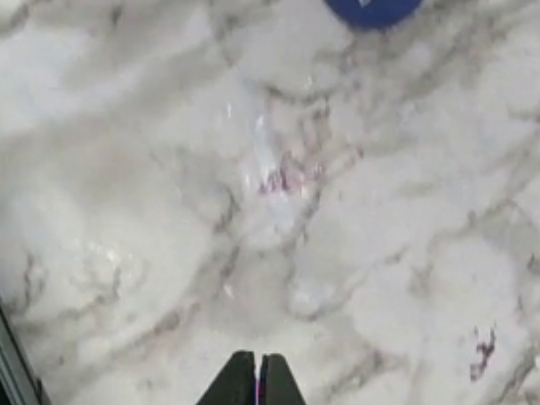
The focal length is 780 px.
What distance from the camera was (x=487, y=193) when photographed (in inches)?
13.46

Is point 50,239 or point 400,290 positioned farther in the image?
point 400,290

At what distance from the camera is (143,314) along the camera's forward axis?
30.7 cm

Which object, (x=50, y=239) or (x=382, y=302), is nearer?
(x=50, y=239)

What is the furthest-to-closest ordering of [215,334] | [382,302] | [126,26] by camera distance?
[382,302], [215,334], [126,26]

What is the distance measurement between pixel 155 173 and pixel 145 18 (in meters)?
0.055

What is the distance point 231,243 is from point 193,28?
0.083 m

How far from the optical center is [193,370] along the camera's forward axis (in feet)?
1.045

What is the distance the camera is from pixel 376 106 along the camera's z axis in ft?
1.037

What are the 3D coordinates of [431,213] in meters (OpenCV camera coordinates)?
(0.070, 0.005, 0.336)

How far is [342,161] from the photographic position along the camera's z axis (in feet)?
1.041

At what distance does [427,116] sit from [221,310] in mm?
117

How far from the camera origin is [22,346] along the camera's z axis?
294mm

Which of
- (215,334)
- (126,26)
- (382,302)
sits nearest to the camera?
(126,26)

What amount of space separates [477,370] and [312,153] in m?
0.138

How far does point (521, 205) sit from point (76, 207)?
19.4 centimetres

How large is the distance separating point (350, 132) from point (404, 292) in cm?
7.7

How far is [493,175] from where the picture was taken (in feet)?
1.117

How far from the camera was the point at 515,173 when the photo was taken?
1.128 ft

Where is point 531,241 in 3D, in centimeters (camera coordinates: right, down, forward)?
(12.1, 1.8, 35.5)

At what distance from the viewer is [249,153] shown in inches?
12.00

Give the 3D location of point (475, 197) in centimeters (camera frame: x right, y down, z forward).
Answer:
(9.0, -0.2, 34.1)
